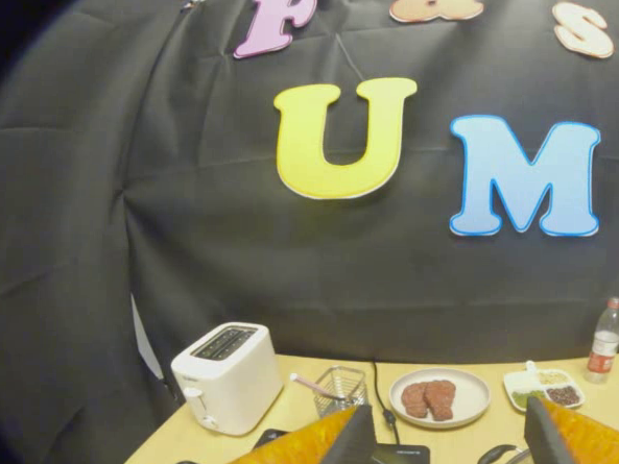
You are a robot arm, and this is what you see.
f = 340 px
Q1. Give the depth of the divided dish seen at <545, 387> relative to the camera. Give it in inches. Tell me briefly.
A1. Roughly 19.2 in.

Q2. Give the depth of the white toaster seen at <227, 389> relative to the camera. Give it in inches. Tell me briefly.
A2. Roughly 21.3 in.

Q3. Give the depth of pixel <463, 41> relative to the camera. Give it in inches. Tell me briefly.
A3. Roughly 25.6 in.

Q4. Give the depth of pixel <409, 358> relative to the camera. Give it in inches. Tell me briefly.
A4. Roughly 30.9 in.

Q5. Give the depth of the bottle seen at <604, 356> relative to the camera. Give it in inches. Tell me briefly.
A5. Roughly 17.7 in.

